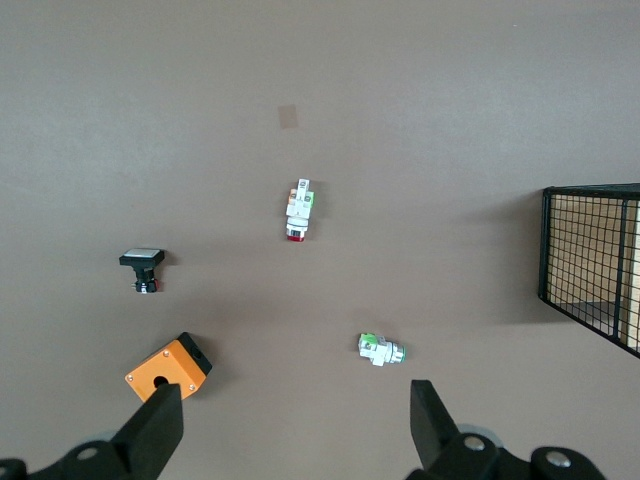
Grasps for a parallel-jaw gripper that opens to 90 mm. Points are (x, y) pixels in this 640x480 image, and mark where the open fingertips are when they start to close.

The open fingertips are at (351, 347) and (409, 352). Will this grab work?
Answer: Yes

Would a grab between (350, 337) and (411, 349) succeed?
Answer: Yes

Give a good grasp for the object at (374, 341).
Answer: [[353, 333], [406, 360]]

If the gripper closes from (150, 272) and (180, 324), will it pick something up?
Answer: No

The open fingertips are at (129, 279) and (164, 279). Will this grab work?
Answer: Yes

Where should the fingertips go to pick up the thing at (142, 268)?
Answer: [[130, 242], [160, 296]]

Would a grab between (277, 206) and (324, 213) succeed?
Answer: Yes

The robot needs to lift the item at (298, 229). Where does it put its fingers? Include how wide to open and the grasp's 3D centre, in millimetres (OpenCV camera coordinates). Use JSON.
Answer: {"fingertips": [[282, 208], [319, 212]], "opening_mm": 50, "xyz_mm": [-30, -47, 531]}

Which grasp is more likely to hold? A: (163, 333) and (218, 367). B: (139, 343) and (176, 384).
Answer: B

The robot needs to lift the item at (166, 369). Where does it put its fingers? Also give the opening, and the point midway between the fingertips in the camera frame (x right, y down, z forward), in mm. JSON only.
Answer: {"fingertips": [[155, 343], [207, 380]], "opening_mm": 90, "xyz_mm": [-201, 168, 549]}

